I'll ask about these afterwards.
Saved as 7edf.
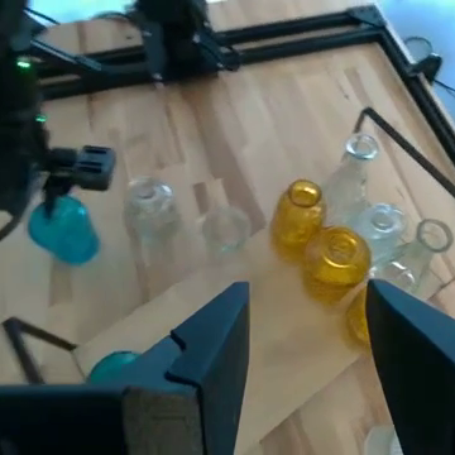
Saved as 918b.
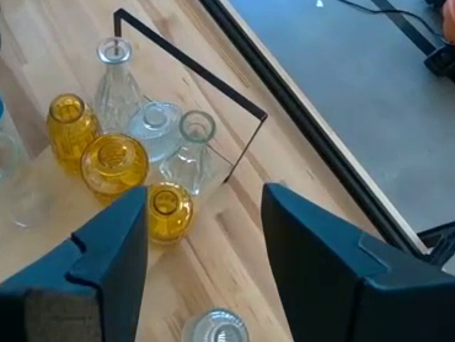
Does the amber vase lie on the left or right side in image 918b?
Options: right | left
left
